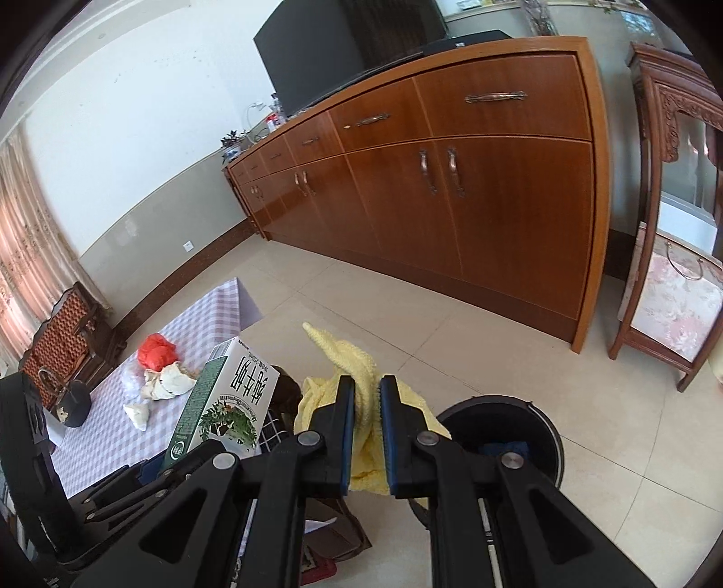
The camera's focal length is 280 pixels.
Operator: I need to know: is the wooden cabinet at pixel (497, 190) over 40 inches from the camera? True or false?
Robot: false
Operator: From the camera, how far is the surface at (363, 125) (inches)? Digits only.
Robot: 27.3
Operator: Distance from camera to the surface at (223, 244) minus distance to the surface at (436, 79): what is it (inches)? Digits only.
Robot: 80.9
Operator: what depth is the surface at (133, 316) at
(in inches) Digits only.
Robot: 81.3
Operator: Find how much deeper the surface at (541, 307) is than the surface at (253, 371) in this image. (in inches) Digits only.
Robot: 18.0
